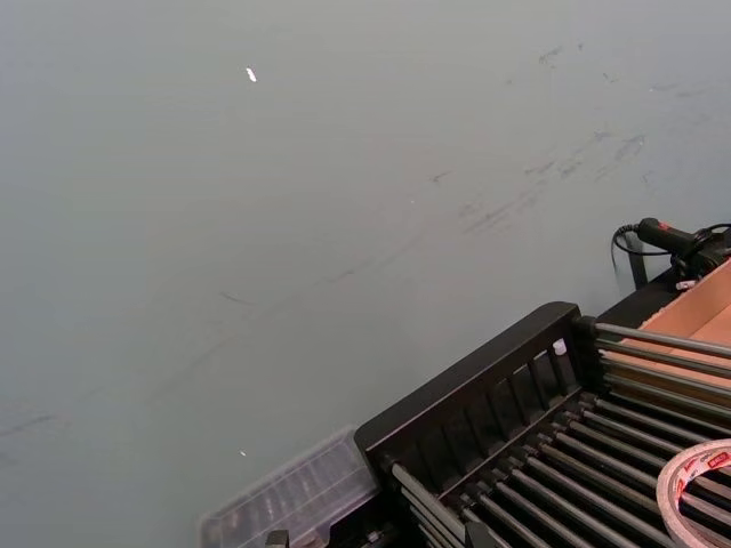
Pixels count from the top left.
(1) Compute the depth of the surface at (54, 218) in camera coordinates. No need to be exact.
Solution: 35 centimeters
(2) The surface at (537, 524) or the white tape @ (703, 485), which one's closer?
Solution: the white tape @ (703, 485)
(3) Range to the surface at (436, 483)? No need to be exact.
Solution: 40 centimeters
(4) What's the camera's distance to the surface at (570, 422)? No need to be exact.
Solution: 40 centimeters
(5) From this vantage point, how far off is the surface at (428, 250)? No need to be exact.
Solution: 47 centimeters
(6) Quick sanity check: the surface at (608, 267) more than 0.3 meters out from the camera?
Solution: yes
